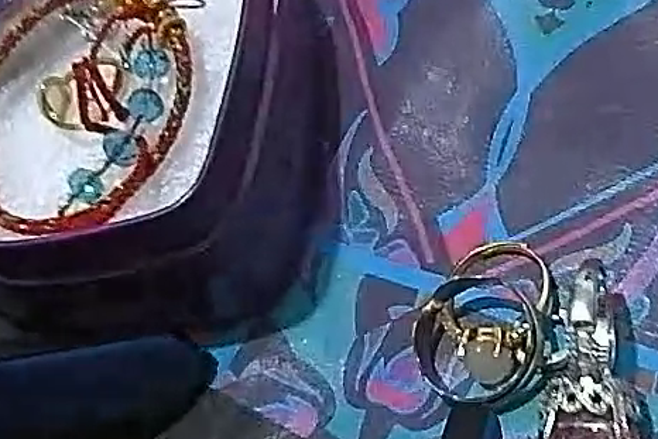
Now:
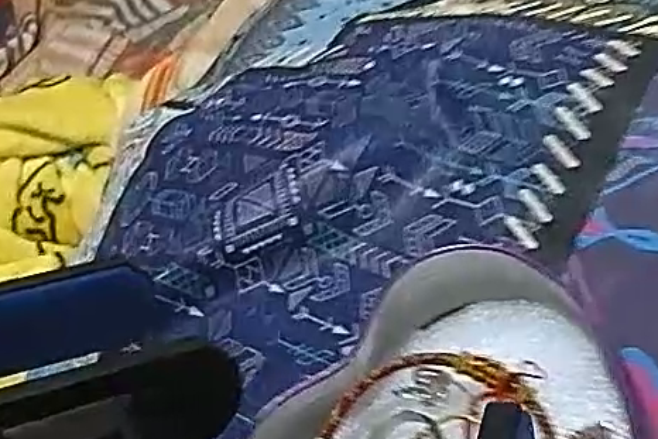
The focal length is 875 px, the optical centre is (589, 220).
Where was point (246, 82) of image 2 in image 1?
out of view
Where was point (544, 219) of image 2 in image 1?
out of view
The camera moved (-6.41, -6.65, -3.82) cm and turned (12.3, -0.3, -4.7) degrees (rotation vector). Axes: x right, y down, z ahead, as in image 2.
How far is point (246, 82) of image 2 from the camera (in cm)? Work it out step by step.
Same point in image 1: out of view, so can't triangulate
Depth by eye: about 35.8 cm
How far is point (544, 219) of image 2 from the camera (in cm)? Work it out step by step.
Same point in image 1: out of view, so can't triangulate
Depth by eye: about 27.2 cm
